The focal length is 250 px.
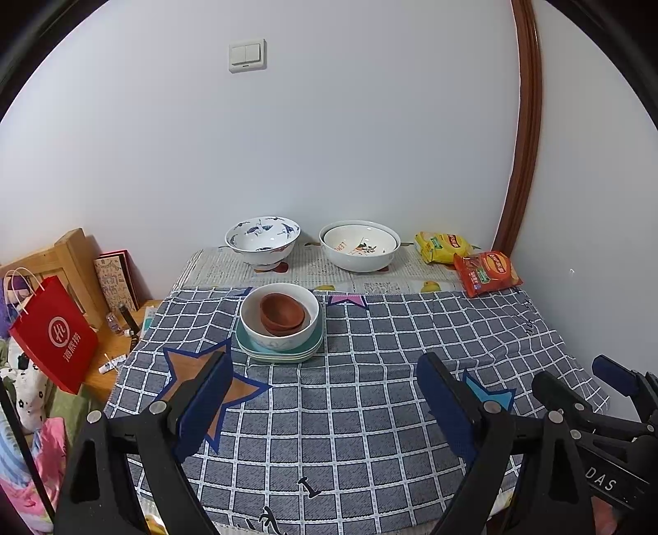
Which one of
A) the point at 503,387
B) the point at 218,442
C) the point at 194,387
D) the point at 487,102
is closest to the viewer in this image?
the point at 194,387

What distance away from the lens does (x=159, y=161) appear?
1.716 feet

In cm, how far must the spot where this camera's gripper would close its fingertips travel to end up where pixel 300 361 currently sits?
26.6

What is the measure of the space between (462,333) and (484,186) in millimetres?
503

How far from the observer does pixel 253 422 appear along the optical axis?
301 millimetres

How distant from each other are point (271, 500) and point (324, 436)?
11.4 cm

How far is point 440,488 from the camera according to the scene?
21.8 cm

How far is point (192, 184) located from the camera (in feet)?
1.90

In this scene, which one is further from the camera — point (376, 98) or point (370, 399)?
point (376, 98)

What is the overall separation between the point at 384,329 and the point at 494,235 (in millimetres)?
617

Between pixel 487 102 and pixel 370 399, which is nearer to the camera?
pixel 370 399

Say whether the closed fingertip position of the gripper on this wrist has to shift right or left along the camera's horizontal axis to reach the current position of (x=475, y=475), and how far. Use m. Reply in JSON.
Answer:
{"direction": "right", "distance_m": 0.040}

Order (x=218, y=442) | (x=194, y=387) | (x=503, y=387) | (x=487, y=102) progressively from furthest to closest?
1. (x=487, y=102)
2. (x=503, y=387)
3. (x=218, y=442)
4. (x=194, y=387)

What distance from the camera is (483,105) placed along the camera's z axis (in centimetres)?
47.3

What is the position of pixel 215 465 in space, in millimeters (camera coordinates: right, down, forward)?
(-140, 228, 242)

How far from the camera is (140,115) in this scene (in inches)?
16.82

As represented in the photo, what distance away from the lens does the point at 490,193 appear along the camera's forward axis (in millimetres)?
641

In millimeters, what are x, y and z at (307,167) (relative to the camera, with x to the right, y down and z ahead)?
(-43, -301, 589)

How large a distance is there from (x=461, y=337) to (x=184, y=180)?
0.76 meters

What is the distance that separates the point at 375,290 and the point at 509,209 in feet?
1.88

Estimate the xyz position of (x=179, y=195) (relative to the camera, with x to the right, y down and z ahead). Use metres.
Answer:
(-0.403, -0.254, 0.588)

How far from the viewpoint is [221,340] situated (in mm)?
401

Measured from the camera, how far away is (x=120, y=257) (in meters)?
0.62

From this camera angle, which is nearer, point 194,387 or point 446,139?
point 194,387

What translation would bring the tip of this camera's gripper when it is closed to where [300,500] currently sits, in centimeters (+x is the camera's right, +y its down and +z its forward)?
(-2.8, 21.4, 8.6)

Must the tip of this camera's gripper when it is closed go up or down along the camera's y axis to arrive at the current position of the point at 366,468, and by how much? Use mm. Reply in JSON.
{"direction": "down", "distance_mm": 191}

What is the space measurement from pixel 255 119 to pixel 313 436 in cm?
65.6
